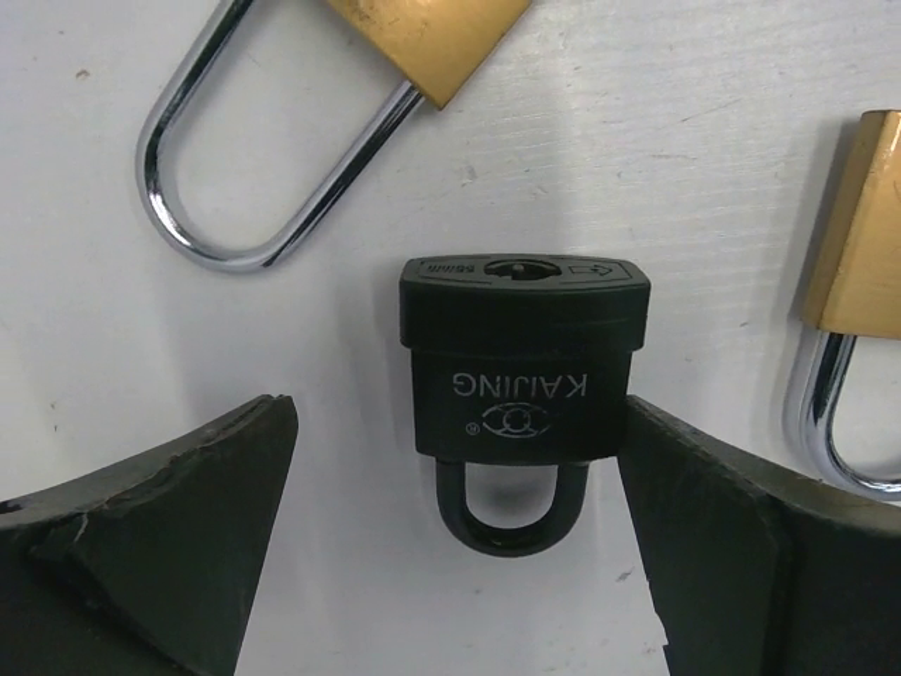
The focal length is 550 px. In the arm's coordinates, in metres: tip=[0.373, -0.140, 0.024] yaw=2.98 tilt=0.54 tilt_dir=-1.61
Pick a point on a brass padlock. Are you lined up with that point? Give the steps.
Brass padlock: pixel (855, 288)
Where the gripper would land: (451, 410)
Error right in the picture ~ 0.094 m
Error up in the picture ~ 0.037 m
Picture right, in the arm's axes = (cos(yaw), sin(yaw)) = (cos(2.98), sin(2.98)) = (-0.987, 0.161)
Picture up, in the arm's axes = (-sin(yaw), cos(yaw)) = (-0.161, -0.987)
Move = error right * picture right + error up * picture up = 0.094 * (-0.987, 0.161) + 0.037 * (-0.161, -0.987) = (-0.099, -0.021) m
Target = tip + move = (0.373, -0.140) + (-0.099, -0.021) = (0.274, -0.161) m
Length of the move = sqrt((-0.099)**2 + (-0.021)**2) = 0.101 m
Lined up (within 0.02 m)? 0.101 >= 0.02, so no
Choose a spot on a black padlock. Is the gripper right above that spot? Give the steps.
Black padlock: pixel (521, 341)
Where the gripper would land: (451, 410)
Error right in the picture ~ 0.017 m
Error up in the picture ~ 0.025 m
Picture right, in the arm's axes = (cos(yaw), sin(yaw)) = (cos(2.98), sin(2.98)) = (-0.987, 0.161)
Picture up, in the arm's axes = (-sin(yaw), cos(yaw)) = (-0.161, -0.987)
Move = error right * picture right + error up * picture up = 0.017 * (-0.987, 0.161) + 0.025 * (-0.161, -0.987) = (-0.021, -0.022) m
Target = tip + move = (0.373, -0.140) + (-0.021, -0.022) = (0.352, -0.162) m
Length of the move = sqrt((-0.021)**2 + (-0.022)**2) = 0.030 m
Lined up (within 0.02 m)? 0.030 >= 0.02, so no
